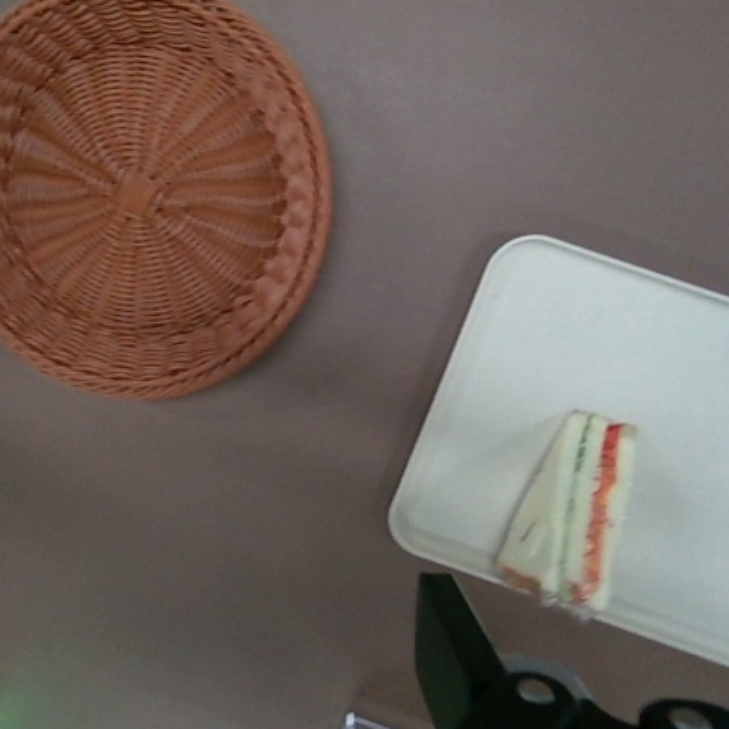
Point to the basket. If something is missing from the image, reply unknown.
131,183
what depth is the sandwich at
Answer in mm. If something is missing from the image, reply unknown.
The camera's distance to the sandwich comes out to 498 mm.
